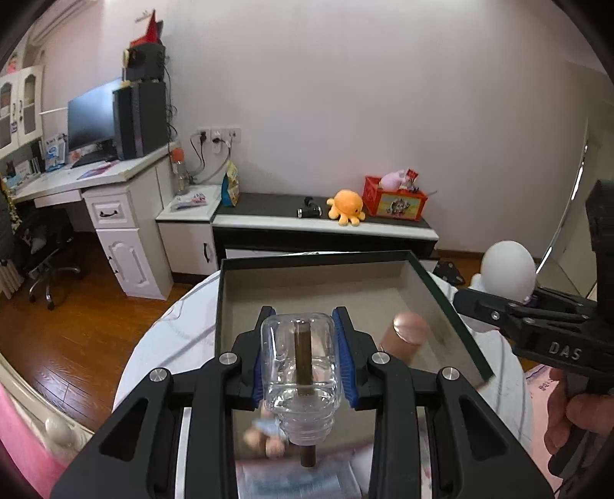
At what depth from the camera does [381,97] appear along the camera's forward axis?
1034 millimetres

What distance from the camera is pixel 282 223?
3.534 feet

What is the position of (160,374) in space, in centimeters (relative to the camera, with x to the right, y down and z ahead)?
(-4.7, 4.1, 6.1)

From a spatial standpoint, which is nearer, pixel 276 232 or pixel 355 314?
pixel 355 314

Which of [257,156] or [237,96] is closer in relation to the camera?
[237,96]

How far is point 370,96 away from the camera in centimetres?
103.1

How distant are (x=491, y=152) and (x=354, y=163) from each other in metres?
1.096

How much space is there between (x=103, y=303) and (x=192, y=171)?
0.970 meters

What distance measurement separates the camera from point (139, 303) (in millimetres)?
1083

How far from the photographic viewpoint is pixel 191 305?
29.3 cm

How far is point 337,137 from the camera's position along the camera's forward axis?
3.864 ft

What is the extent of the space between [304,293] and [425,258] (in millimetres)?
1106

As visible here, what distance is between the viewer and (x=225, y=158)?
1199 millimetres

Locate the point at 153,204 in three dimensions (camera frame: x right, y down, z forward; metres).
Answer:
(-0.709, -0.232, 0.957)

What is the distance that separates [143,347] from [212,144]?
3.936 ft

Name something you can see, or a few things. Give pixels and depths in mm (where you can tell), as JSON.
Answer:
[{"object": "open dark-rimmed box", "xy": [445, 303], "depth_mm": 263}, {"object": "low cabinet", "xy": [326, 230], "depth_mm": 1080}, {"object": "clear glass bottle", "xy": [299, 369]}, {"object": "small doll", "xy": [265, 438], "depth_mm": 145}, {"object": "desk", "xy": [96, 180]}, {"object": "copper cylinder", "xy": [409, 334], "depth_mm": 222}]

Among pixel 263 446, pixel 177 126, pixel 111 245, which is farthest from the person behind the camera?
pixel 177 126

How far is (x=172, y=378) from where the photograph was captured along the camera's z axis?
63mm
